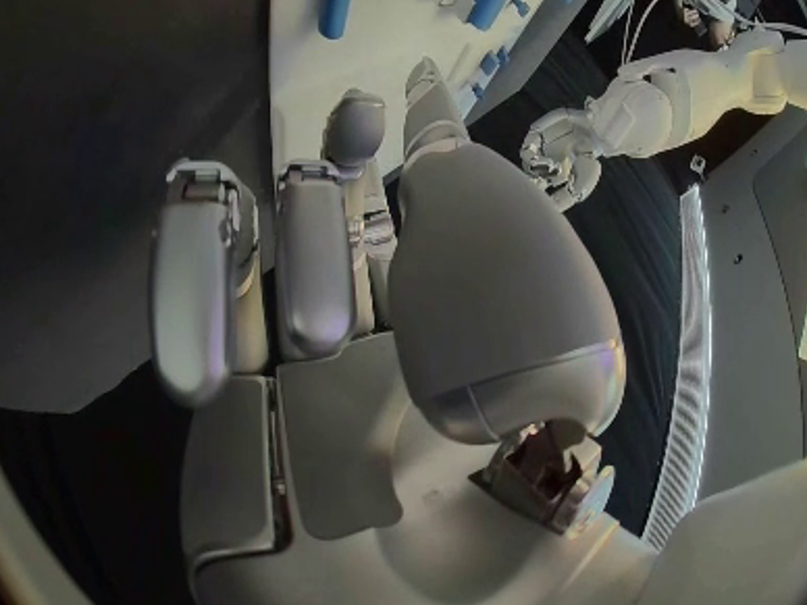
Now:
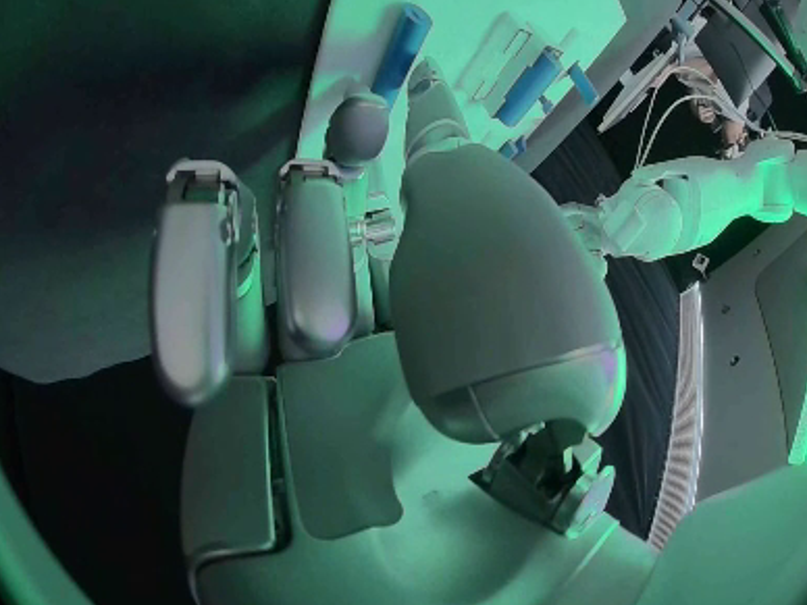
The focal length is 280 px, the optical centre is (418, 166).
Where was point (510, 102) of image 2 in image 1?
[481, 4]
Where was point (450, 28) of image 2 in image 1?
out of view
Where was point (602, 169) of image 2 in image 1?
[589, 74]
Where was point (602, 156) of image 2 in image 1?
[589, 63]
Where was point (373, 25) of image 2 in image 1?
out of view
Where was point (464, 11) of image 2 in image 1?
out of view
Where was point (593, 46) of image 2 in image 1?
out of view
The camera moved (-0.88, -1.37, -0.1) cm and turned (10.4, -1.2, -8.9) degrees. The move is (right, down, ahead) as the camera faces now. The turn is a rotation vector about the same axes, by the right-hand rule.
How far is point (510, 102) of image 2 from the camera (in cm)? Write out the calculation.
Match in image 1: (481, 4)
Lens distortion: too large to triangulate
Estimated depth ≈ 21.1 cm
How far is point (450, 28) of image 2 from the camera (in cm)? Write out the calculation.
Match in image 1: out of view, so can't triangulate
Estimated depth ≈ 14.6 cm
